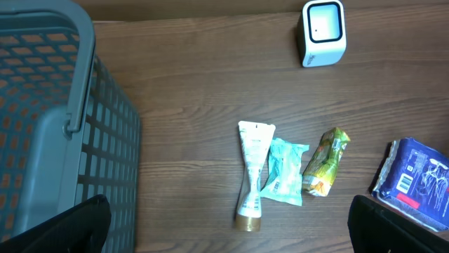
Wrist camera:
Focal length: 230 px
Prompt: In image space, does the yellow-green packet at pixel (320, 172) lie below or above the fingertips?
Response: above

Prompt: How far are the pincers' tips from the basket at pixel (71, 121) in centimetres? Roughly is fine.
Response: 21

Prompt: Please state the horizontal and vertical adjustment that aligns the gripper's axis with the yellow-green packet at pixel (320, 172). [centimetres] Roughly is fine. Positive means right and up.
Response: 18, -19

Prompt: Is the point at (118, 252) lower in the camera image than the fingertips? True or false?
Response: true

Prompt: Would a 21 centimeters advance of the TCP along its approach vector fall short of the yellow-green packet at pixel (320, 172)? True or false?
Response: true

